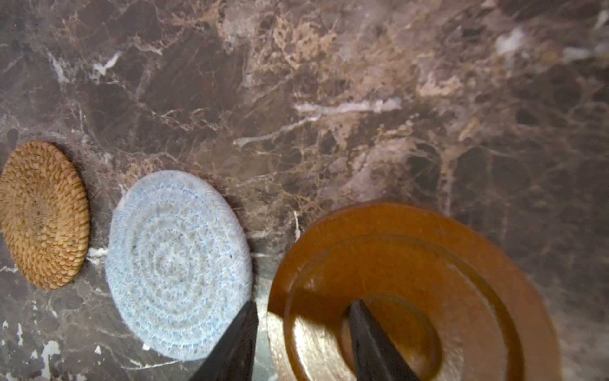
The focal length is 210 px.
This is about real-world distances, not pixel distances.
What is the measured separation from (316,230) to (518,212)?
0.077 m

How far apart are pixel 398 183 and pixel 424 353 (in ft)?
0.208

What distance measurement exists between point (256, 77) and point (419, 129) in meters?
0.081

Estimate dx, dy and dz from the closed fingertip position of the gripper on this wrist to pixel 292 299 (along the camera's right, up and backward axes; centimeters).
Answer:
(-0.3, 0.5, -0.1)

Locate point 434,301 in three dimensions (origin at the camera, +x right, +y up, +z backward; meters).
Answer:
(0.049, -0.038, -0.079)

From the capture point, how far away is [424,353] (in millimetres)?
83

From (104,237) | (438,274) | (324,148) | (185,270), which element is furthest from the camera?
(104,237)

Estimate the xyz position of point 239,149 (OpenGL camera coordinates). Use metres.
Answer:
(-0.034, 0.021, -0.114)

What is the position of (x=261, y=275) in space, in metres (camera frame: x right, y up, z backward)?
(-0.022, -0.042, -0.115)

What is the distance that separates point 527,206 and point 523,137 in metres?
0.024

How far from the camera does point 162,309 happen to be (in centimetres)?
13.0

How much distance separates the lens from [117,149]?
141 mm

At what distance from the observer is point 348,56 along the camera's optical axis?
9.6cm

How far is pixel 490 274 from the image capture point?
7.2 cm

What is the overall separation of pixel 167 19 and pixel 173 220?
0.108 m

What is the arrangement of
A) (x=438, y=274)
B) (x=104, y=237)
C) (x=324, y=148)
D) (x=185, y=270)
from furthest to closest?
(x=104, y=237) → (x=185, y=270) → (x=324, y=148) → (x=438, y=274)

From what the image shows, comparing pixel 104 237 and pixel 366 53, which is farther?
pixel 104 237

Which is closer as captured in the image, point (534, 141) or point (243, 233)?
point (534, 141)

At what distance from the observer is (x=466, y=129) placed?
0.084 metres

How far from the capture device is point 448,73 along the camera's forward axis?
3.34 inches

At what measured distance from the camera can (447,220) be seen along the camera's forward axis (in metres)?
0.074

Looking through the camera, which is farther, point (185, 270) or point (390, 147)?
point (185, 270)

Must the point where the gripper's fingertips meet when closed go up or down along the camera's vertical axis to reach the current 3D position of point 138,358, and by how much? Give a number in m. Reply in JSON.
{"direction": "down", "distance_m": 0.059}

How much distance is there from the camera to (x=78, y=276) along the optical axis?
0.162 m

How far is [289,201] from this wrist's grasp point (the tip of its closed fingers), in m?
0.048

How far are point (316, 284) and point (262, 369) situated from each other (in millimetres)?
68

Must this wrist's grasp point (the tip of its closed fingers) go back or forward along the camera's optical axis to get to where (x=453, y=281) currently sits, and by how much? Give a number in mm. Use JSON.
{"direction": "back", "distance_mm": 18}
